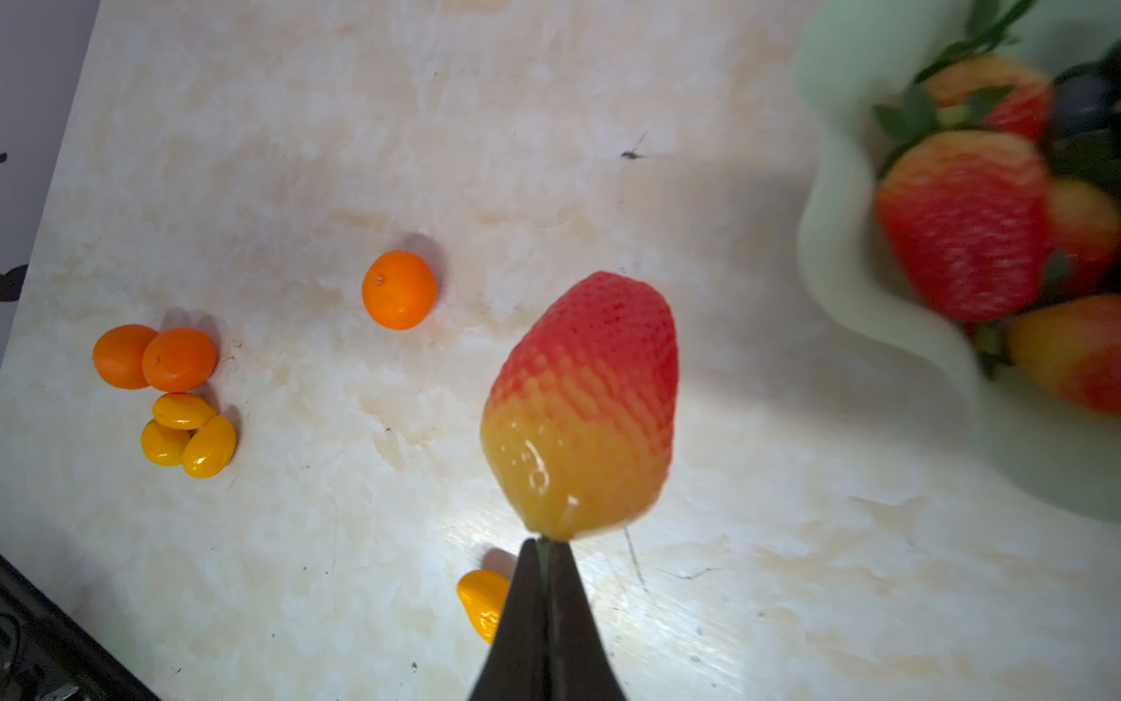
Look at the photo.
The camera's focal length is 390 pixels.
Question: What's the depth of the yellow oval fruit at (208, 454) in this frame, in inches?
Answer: 10.2

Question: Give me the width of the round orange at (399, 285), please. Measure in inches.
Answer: 1.5

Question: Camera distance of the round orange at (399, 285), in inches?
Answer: 8.4

